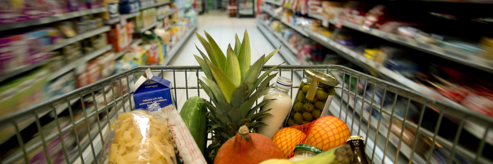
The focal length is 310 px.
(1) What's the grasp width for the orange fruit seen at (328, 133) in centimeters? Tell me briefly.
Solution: Looks like 7.5 centimeters.
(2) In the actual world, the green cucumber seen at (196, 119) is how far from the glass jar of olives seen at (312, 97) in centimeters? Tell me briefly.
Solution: Around 22.8 centimeters, point to point.
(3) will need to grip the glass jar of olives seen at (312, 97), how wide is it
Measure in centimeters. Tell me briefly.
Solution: Maybe 7.1 centimeters.
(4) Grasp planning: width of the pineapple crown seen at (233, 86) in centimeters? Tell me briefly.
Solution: Roughly 17.8 centimeters.
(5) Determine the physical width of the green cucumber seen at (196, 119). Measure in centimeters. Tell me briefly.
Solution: Around 4.1 centimeters, I'd say.
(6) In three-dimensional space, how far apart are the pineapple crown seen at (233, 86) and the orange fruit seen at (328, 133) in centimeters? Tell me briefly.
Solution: Roughly 18.3 centimeters.
